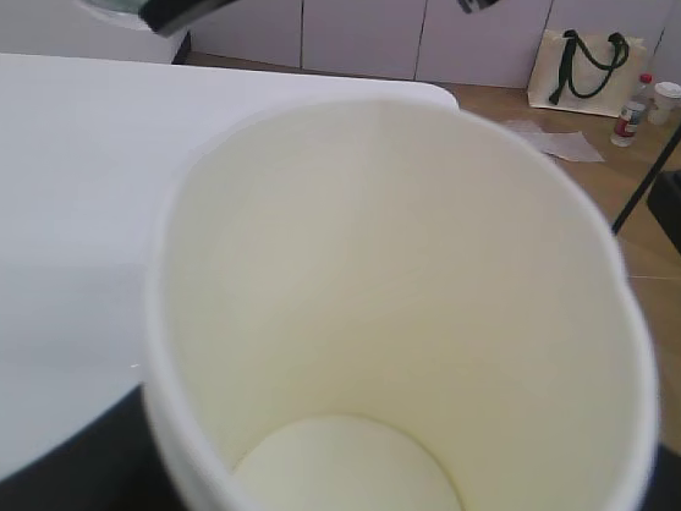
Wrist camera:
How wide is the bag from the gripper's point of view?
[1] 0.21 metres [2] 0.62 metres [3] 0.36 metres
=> [3] 0.36 metres
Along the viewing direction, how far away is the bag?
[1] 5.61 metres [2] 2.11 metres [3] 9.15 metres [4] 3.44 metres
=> [2] 2.11 metres
